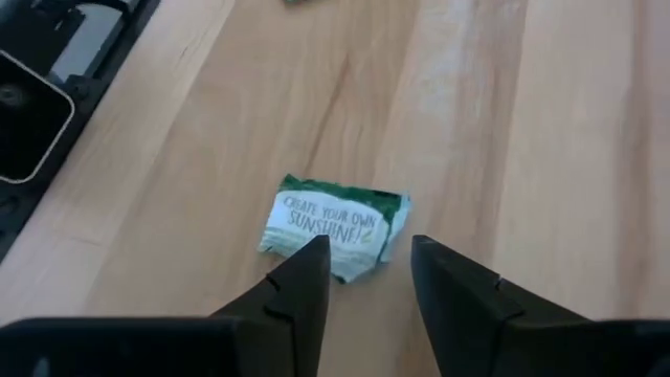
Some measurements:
[request] How do I reposition the tool tip sideways and up or down so it's aimed at the green-and-white packet near (332,222)?
[reply] 12 mm left, 0 mm up
